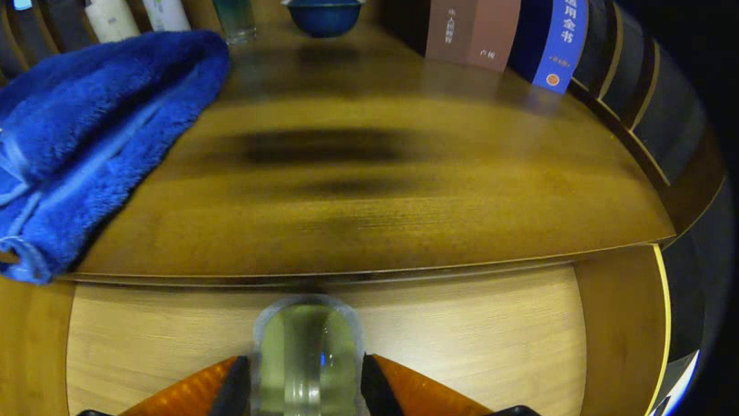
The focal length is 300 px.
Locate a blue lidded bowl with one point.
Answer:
(322, 9)

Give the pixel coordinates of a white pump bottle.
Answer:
[108,9]

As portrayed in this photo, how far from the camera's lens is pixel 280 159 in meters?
0.122

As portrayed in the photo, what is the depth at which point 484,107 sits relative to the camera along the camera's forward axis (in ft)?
0.549

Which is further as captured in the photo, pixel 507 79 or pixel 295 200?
pixel 507 79

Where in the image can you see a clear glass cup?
(307, 395)

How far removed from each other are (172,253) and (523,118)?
209 mm

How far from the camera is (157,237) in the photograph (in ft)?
0.303

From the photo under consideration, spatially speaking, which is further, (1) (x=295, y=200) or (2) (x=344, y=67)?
(2) (x=344, y=67)

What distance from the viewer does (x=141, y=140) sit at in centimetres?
10.6

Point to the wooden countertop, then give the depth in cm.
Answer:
(355, 213), 10.7 cm

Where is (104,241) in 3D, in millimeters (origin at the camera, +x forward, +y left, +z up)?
(88, 110, -12)

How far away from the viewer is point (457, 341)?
0.607 ft

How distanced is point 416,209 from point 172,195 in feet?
0.327

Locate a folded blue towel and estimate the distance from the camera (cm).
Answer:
(82, 132), 7.6 cm

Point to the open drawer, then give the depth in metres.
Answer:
(490, 341), 0.189 metres

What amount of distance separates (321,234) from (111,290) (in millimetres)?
223

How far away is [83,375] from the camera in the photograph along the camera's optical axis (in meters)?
0.120

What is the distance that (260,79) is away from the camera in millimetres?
171

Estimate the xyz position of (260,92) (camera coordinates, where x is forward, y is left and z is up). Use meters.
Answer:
(0.160, 0.062, 0.083)

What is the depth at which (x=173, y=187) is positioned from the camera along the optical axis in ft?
0.357

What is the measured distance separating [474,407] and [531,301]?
0.165 m
